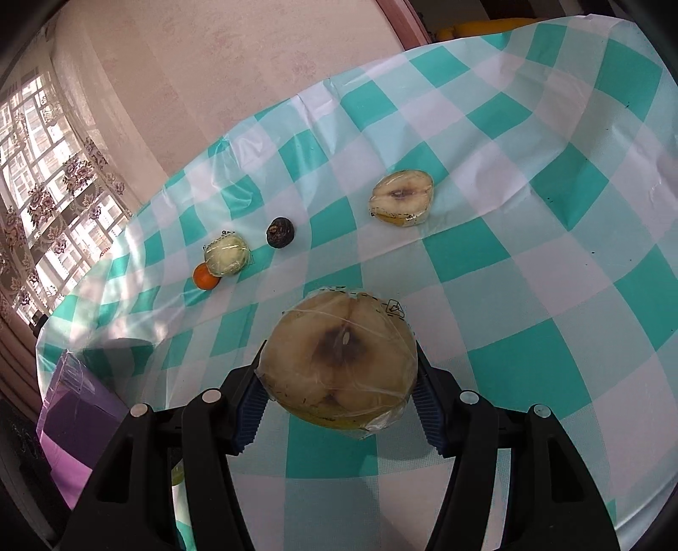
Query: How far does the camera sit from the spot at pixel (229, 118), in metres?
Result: around 0.716 metres
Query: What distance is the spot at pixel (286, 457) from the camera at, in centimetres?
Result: around 12.8 centimetres
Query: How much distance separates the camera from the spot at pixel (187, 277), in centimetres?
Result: around 37.1 centimetres
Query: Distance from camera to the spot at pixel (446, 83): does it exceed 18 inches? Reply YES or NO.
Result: NO
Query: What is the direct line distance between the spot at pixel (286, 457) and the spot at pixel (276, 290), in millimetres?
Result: around 166 millimetres
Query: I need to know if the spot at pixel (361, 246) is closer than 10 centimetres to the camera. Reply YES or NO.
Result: NO
